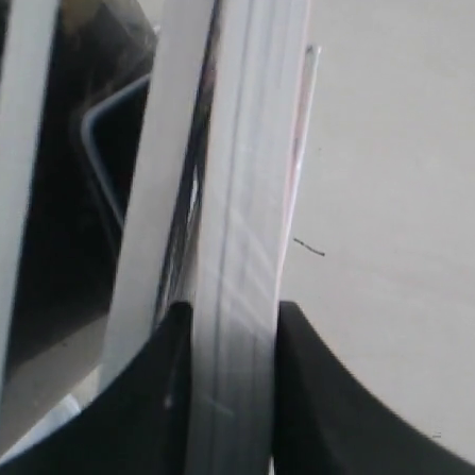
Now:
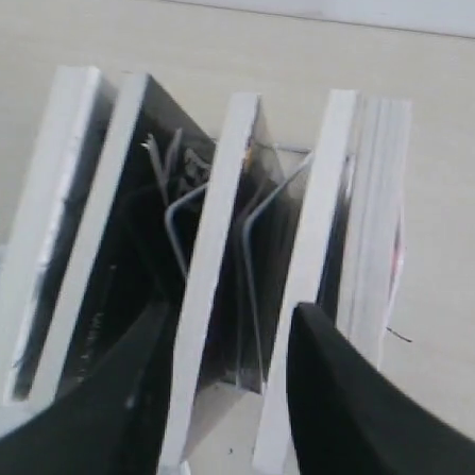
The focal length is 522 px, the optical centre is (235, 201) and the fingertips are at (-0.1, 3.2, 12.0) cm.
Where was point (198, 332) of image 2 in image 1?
[1, 273]
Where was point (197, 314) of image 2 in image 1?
out of view
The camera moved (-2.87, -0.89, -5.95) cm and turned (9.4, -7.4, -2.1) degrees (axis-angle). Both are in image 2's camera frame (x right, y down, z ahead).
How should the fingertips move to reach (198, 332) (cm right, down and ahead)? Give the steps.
Same point in image 1: (1, 273)
Lens distortion: small
Without the rotation = (1, 273) rotated by (-9.4, 7.4, 2.1) degrees = (68, 350)
Disparity in x = 68 - 198 = -130 px
Pixels from centre = 68 - 235 = -167 px
Depth = (focal length * move right - pixels from centre * move ahead) / disparity = (522 * (-2.87) - (-167) * (-5.95)) / (-130) = (-1498.14 - 993.65) / (-130) = -2491.79 / (-130) = 19.2 cm
Right of the camera = (x - centre x) * depth / focal length = (198 - 235) * 19.2 / 522 = -1.4 cm
Down from the camera = (y - centre y) * depth / focal length = (332 - 201) * 19.2 / 522 = 4.8 cm
From the fingertips = (right, down, depth) - fingertips = (-1.4, 4.8, 19.2) - (-0.1, 3.2, 12.0) = (-1.3, 1.6, 7.2) cm
Between the fingers? no
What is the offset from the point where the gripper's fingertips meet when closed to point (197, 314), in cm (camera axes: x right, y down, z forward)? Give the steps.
Same point in image 1: out of view, so can't triangulate
Depth ~ 19.7 cm
Right of the camera = (x - centre x) * depth / focal length = (197 - 235) * 19.7 / 522 = -1.4 cm
Down from the camera = (y - centre y) * depth / focal length = (314 - 201) * 19.7 / 522 = 4.3 cm
From the fingertips = (right, down, depth) - fingertips = (-1.4, 4.3, 19.7) - (-0.1, 3.2, 12.0) = (-1.3, 1.1, 7.7) cm
Between the fingers? no
